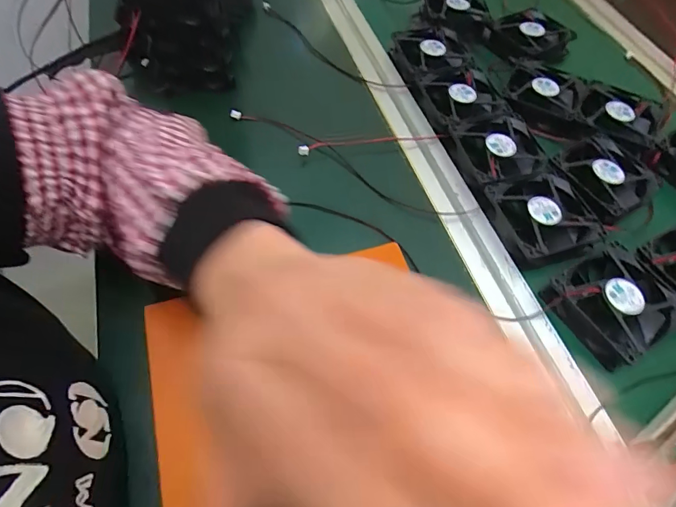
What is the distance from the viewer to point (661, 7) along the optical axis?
23.72 inches

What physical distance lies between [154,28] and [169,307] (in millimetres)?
280

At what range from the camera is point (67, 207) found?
25.2 centimetres

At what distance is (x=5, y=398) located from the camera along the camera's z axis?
0.202m

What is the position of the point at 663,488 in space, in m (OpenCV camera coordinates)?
(0.058, 0.042, 0.074)

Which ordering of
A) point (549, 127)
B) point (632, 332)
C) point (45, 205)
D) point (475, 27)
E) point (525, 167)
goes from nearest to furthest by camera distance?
1. point (45, 205)
2. point (632, 332)
3. point (525, 167)
4. point (549, 127)
5. point (475, 27)

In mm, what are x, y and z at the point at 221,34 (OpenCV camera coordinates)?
(-117, -219, 410)

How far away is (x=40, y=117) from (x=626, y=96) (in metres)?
0.547

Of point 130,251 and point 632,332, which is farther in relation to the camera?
point 632,332

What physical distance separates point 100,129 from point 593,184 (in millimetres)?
403

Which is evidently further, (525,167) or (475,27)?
(475,27)

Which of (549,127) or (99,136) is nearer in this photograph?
(99,136)

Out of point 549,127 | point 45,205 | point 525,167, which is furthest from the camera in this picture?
point 549,127

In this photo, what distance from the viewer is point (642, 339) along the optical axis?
1.022 ft

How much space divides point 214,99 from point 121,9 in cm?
12.4

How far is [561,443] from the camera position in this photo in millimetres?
76

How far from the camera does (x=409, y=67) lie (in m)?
0.479

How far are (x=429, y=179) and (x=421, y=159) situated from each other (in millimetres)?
28

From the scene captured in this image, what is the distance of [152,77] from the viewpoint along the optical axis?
1.538 feet

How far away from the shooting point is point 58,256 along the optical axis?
0.483 m

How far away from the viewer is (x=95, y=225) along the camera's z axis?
26.1 cm

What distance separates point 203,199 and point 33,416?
5.44 inches

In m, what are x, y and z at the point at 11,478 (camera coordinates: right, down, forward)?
(-0.147, 0.102, 0.185)
